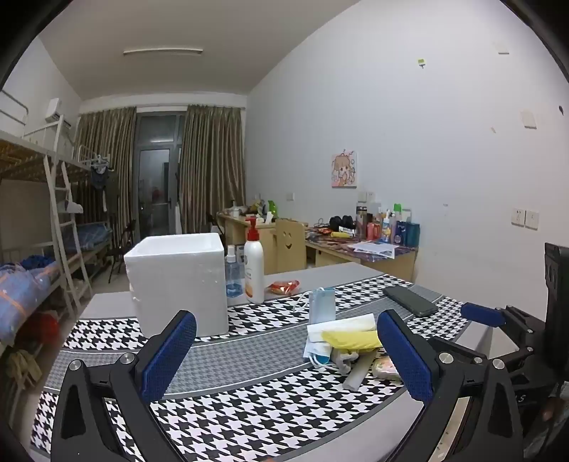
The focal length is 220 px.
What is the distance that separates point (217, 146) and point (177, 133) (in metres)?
0.847

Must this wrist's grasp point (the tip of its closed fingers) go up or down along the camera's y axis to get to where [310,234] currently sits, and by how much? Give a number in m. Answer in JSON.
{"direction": "up", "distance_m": 0.126}

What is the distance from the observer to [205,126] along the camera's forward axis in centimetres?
331.9

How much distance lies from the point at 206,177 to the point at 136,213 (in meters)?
1.434

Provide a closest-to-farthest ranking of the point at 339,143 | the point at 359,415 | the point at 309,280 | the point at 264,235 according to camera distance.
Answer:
the point at 359,415 → the point at 309,280 → the point at 339,143 → the point at 264,235

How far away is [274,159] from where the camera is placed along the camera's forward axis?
2812 millimetres

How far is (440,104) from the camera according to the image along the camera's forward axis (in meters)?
0.879

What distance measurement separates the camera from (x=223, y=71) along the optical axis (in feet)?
8.517

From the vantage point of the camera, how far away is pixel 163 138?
315.7cm

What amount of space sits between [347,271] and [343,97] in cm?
167.6

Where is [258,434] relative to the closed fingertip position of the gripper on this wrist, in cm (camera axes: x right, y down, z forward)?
(-3.1, 17.2, 4.3)

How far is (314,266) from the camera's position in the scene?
136.3 centimetres

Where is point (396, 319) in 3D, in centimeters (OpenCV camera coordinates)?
(5.3, 3.5, 9.2)

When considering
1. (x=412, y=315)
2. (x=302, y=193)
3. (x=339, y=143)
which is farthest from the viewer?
(x=302, y=193)

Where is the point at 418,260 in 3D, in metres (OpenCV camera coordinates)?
(0.835, 0.081, 1.209)

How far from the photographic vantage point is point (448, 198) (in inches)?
38.92

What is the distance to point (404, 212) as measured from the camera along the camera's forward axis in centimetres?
126.4

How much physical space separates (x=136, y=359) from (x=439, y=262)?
1403 mm

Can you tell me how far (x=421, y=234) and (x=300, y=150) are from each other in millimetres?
1615

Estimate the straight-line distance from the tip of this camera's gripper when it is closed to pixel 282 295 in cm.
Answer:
42.9

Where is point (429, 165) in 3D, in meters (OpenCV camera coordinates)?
(0.876, -0.499, 1.060)

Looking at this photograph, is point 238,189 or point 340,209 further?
point 238,189

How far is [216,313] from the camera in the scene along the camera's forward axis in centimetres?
35.4

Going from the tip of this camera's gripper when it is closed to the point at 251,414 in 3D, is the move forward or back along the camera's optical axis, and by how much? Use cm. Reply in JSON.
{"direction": "forward", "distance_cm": 7.3}

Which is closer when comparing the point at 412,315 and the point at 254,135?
the point at 412,315

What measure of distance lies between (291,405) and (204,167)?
392.7cm

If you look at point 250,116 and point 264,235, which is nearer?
point 264,235
